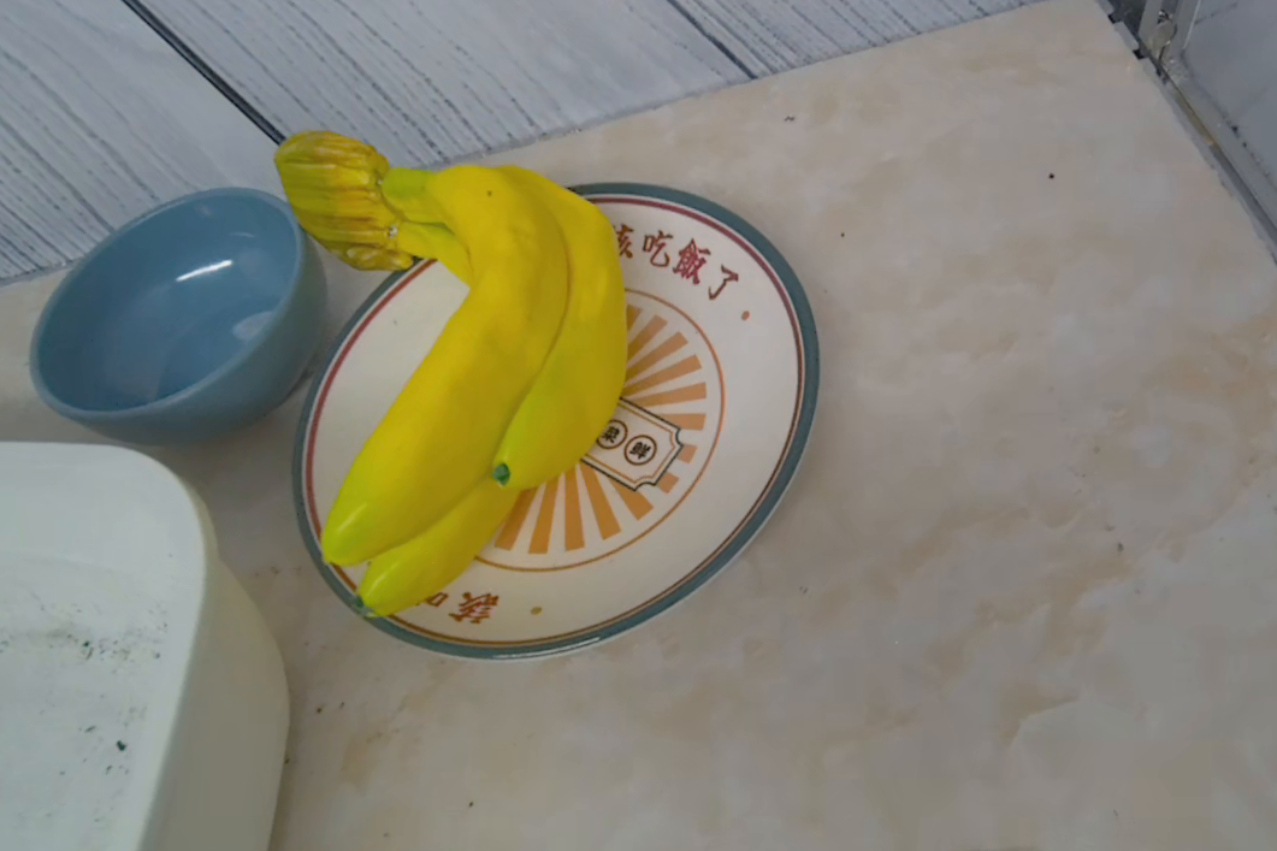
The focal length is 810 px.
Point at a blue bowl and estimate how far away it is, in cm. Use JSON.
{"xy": [182, 319], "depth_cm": 37.0}
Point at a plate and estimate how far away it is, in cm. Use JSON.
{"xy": [608, 545], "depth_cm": 27.7}
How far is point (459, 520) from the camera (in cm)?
25.0
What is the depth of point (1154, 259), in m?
0.308
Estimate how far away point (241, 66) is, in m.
0.391
